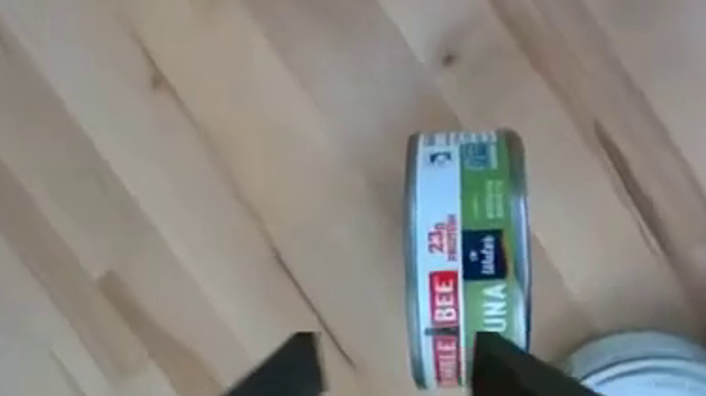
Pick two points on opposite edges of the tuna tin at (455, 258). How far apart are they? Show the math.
Actual size: about 3.3 cm
Endpoints: (405, 261), (526, 256)
Apparent size = sqrt((526 - 405)^2 + (261 - 256)^2) = 121 px
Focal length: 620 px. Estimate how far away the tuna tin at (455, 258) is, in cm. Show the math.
Depth = focal length * actual size / apparent size = 620 * 3.3 / 121 = 16.9 cm
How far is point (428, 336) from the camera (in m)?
0.177
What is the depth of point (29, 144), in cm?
27.8
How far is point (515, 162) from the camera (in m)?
0.175
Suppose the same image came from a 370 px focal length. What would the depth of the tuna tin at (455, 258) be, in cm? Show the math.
Depth = focal length * actual size / apparent size = 370 * 3.3 / 121 = 10.1 cm
